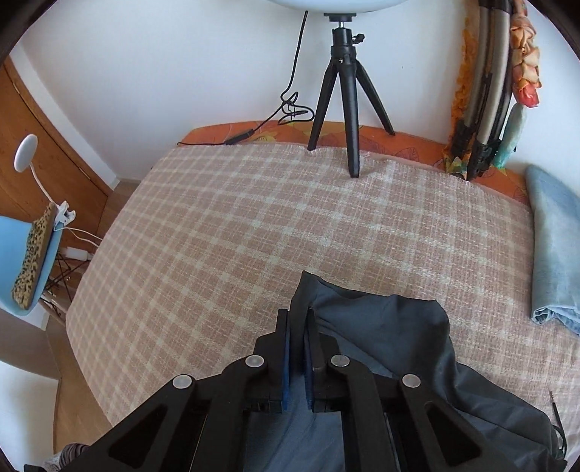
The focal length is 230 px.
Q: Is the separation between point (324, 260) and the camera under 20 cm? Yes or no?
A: No.
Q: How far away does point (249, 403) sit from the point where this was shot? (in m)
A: That's 0.058 m.
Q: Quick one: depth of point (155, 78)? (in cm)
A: I'd estimate 45.2 cm.
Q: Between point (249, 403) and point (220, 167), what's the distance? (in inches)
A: Roughly 16.0 in.
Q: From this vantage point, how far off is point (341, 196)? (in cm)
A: 29.7 cm or so.
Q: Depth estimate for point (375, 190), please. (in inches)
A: Looks like 11.5 in.
